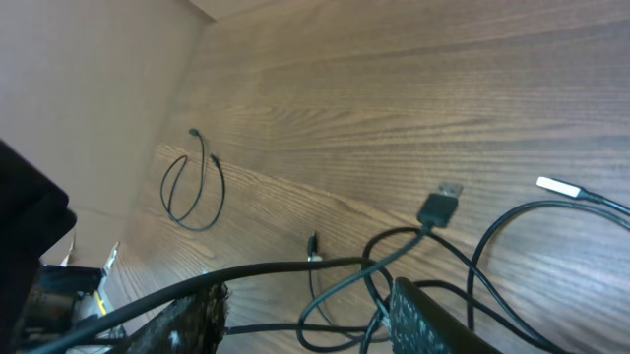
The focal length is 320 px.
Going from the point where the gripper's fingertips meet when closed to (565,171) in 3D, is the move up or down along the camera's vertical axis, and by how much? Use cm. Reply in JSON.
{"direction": "up", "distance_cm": 3.8}

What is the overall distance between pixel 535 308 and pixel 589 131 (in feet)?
0.513

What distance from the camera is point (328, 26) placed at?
55.2 cm

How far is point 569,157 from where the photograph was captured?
0.894 feet

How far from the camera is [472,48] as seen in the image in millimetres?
362

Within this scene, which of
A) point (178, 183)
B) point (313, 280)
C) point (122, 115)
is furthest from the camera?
point (122, 115)

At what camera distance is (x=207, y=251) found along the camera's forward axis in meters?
0.590

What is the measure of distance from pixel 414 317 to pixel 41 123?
3.121 feet

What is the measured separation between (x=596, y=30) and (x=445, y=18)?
0.157m

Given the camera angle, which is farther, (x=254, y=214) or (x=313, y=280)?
(x=254, y=214)

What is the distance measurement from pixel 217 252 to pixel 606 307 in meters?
0.512

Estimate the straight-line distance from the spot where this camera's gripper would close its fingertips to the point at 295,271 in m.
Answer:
0.355

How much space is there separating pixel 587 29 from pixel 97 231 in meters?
1.036

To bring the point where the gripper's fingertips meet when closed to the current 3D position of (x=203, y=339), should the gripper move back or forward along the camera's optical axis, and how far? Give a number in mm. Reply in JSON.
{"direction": "back", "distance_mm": 21}

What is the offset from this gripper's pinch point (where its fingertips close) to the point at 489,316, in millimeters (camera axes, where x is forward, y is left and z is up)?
(182, -155, -88)

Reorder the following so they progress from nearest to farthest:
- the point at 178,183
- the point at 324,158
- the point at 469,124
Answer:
the point at 469,124
the point at 324,158
the point at 178,183

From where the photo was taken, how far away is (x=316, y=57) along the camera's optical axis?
0.548 meters

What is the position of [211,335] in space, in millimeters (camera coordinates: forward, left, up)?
(78, 25, -40)

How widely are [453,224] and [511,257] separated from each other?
0.188 feet

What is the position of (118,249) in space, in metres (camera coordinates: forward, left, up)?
(0.874, 0.533, -0.204)

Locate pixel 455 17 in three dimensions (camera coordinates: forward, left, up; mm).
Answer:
(389, -176, 194)

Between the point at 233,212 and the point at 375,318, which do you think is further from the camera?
the point at 233,212

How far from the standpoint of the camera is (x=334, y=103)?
0.483 meters

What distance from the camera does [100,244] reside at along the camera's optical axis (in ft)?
2.812

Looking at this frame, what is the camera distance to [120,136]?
85.5 cm

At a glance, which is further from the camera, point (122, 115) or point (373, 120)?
point (122, 115)

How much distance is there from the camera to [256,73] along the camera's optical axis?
2.177 ft
